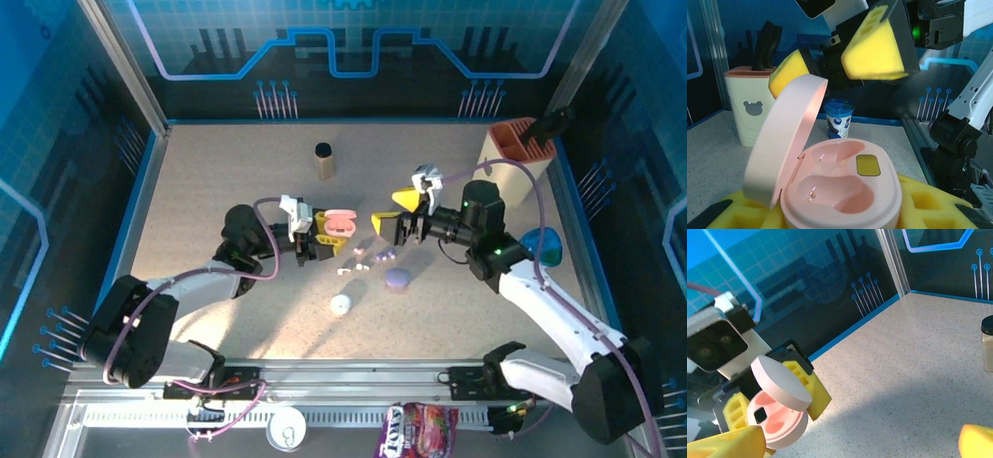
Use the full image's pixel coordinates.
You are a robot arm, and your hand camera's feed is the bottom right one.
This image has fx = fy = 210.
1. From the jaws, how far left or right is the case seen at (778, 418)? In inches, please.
2.3 left
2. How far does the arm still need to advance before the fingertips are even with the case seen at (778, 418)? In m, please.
0.043
